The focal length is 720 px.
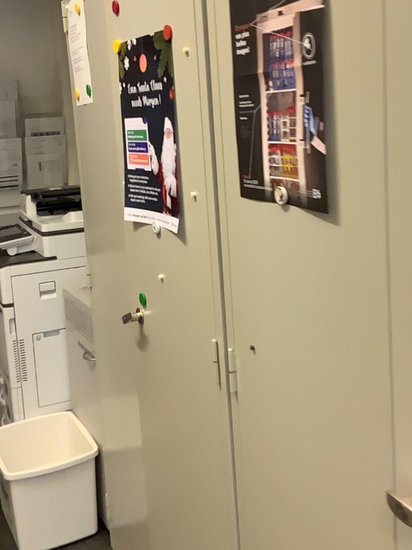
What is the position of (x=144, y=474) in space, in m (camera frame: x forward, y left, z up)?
(1.99, 0.17, -0.54)

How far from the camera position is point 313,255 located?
3.51 ft

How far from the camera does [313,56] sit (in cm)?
99

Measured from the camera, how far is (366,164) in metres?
0.92

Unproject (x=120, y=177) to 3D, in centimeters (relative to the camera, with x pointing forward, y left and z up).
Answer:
(176, 21, 24)

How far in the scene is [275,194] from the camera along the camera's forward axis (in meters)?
1.12

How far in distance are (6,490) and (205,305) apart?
4.65 feet

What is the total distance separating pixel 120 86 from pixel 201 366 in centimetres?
68

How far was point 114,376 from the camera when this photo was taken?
2081 millimetres

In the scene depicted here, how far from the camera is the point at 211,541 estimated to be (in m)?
1.63

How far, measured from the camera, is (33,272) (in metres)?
2.73

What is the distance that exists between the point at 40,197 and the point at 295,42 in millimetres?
2011

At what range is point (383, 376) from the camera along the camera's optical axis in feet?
3.13

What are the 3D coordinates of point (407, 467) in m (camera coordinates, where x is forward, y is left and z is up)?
(0.94, -0.26, -0.25)

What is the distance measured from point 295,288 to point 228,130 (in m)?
0.31

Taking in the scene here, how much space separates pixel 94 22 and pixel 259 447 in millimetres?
1203

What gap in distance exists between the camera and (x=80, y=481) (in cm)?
250
